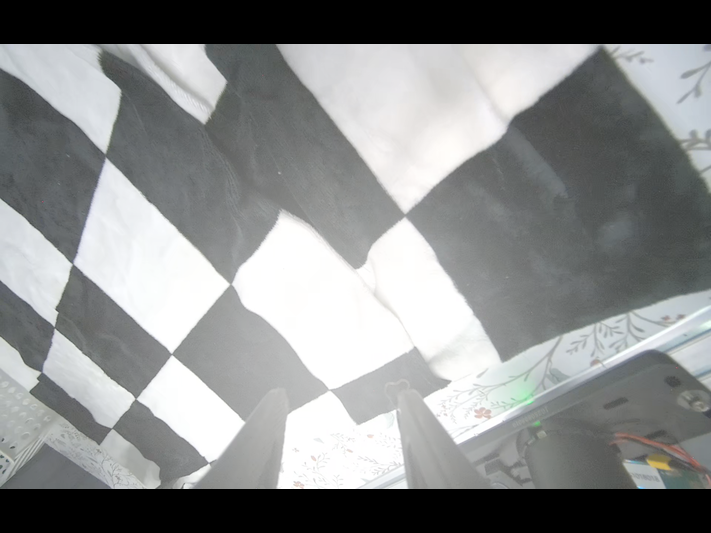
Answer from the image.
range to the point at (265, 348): 26.6 cm
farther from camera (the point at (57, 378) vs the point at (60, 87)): the point at (57, 378)
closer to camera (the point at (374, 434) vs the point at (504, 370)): the point at (504, 370)
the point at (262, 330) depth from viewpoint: 25.6 cm
